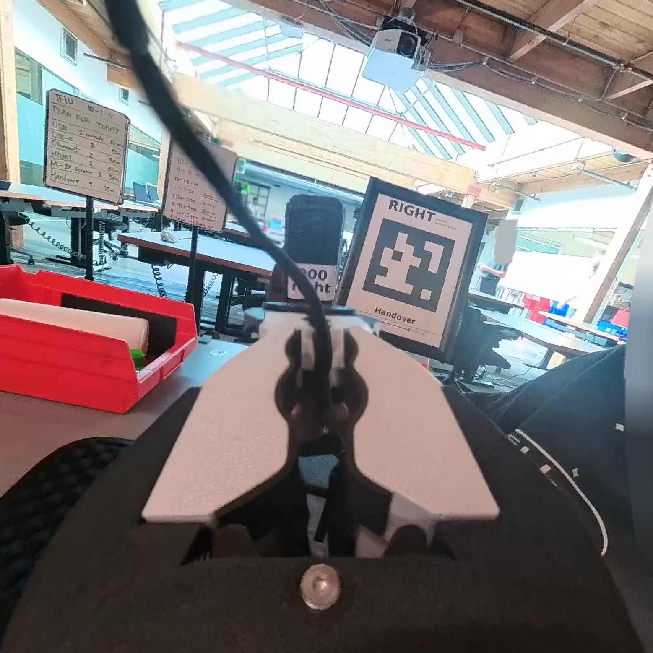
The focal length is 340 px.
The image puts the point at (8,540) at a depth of 21 cm.
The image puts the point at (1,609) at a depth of 18 cm.
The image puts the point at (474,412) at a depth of 8 cm.
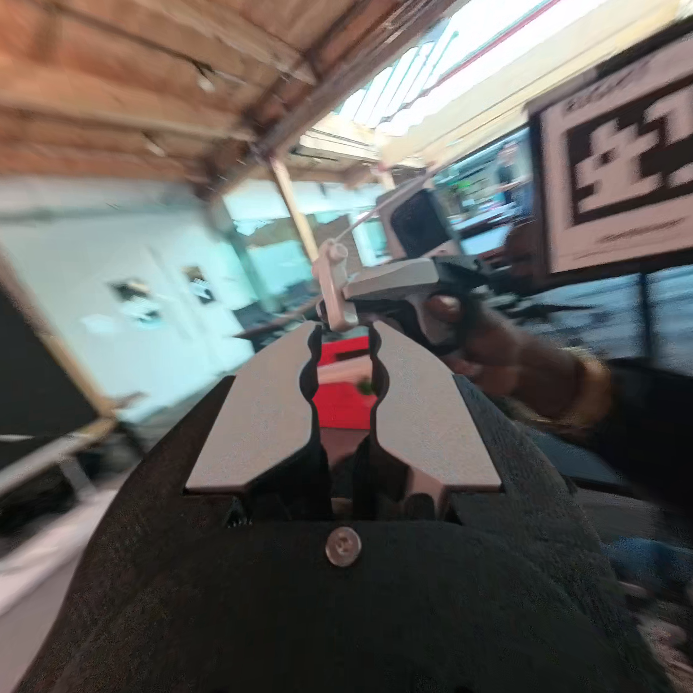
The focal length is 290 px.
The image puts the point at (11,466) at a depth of 48 cm.
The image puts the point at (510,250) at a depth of 177 cm.
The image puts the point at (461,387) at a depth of 9 cm.
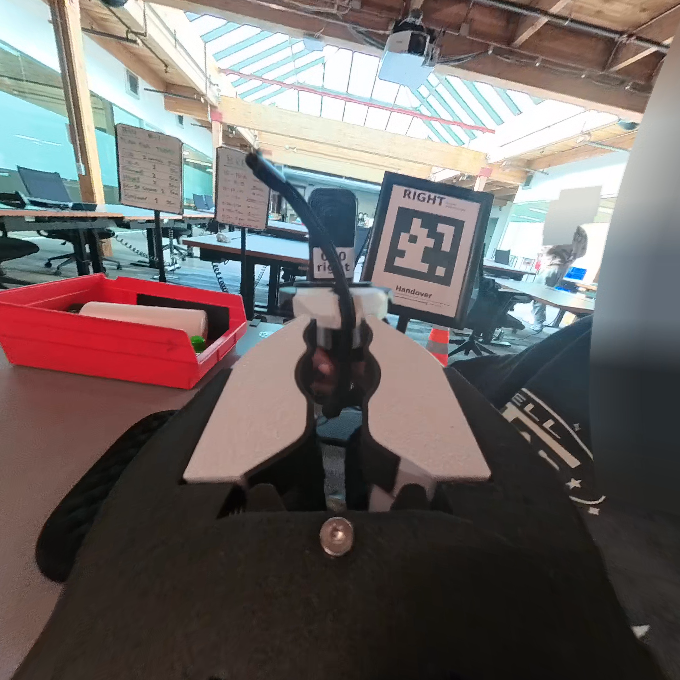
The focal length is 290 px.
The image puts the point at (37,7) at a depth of 393 cm.
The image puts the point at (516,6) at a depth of 258 cm.
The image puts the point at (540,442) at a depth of 27 cm.
